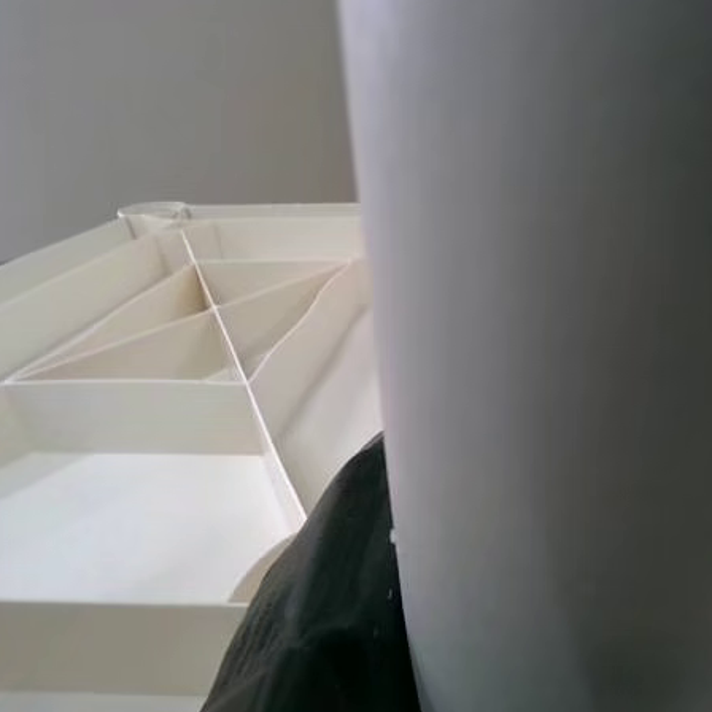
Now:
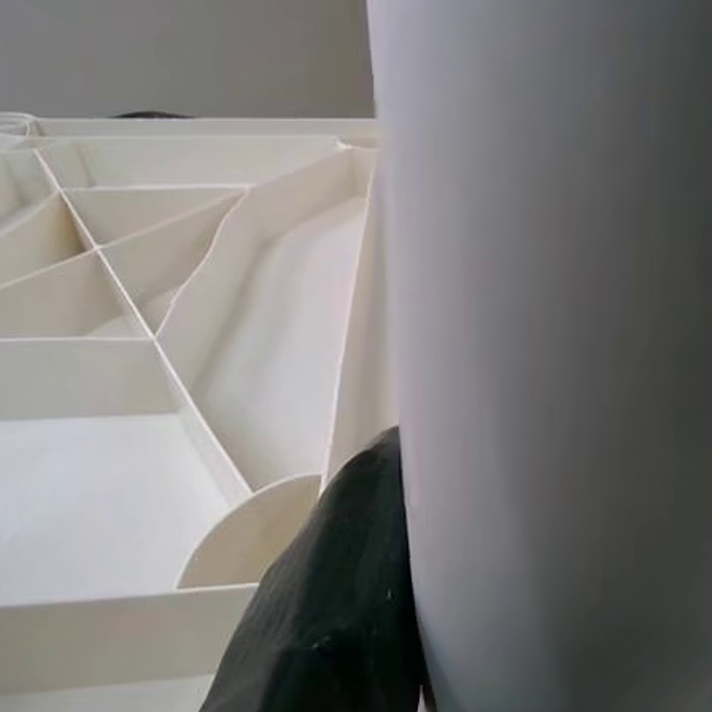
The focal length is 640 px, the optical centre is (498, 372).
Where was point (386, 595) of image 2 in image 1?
on the gripper
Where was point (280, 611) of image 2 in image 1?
on the gripper
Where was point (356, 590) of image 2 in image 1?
on the gripper
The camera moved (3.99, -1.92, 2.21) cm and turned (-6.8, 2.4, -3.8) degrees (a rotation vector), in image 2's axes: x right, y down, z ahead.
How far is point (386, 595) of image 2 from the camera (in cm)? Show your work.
In image 1: it moves with the camera, so can't triangulate
Depth ≈ 6.0 cm
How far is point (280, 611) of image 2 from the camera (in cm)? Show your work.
In image 1: it moves with the camera, so can't triangulate
Depth ≈ 5.7 cm
